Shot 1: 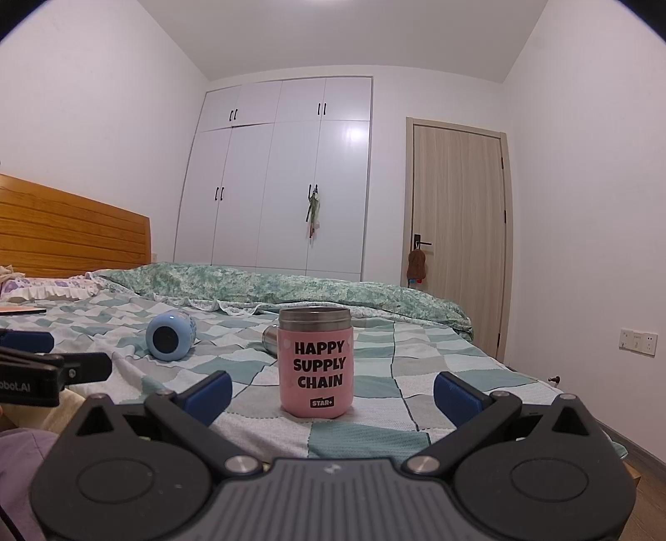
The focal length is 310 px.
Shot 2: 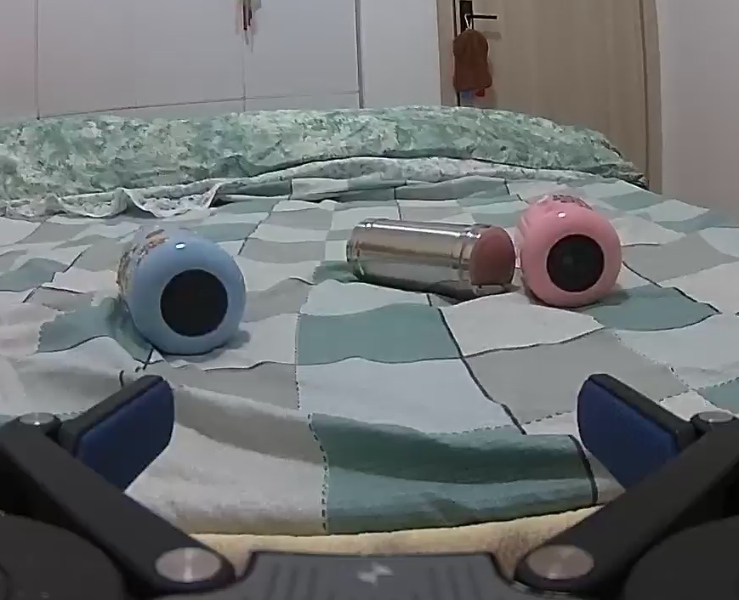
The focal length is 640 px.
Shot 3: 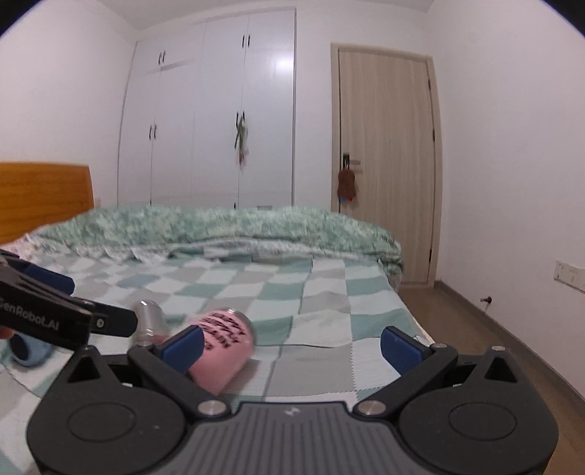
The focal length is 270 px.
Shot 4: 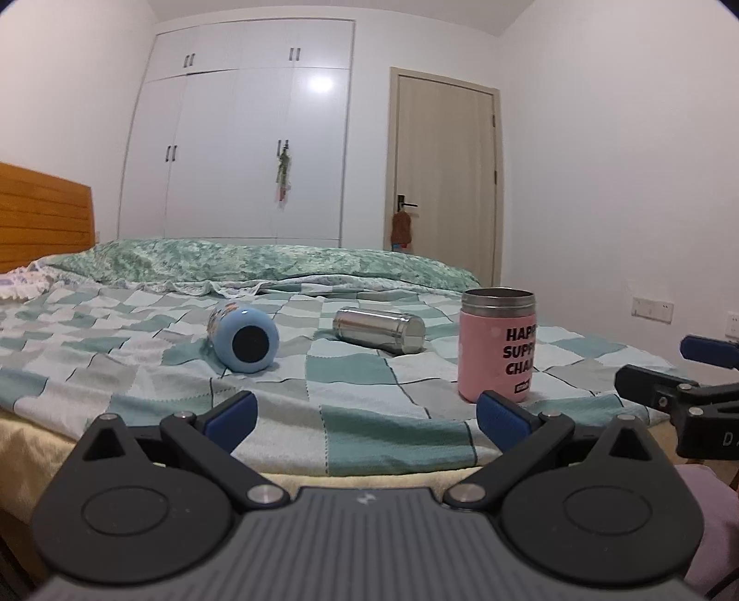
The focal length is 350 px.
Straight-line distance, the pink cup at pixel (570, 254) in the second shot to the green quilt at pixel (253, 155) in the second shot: 0.8 m.
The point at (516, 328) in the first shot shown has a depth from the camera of 2.1 m.
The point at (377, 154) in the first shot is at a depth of 2.3 m.
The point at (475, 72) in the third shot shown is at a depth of 1.2 m.
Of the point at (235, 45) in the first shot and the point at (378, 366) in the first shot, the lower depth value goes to the point at (378, 366) in the first shot.
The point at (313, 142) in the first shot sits 2.4 m from the camera.
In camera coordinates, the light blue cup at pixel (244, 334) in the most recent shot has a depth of 0.4 m.
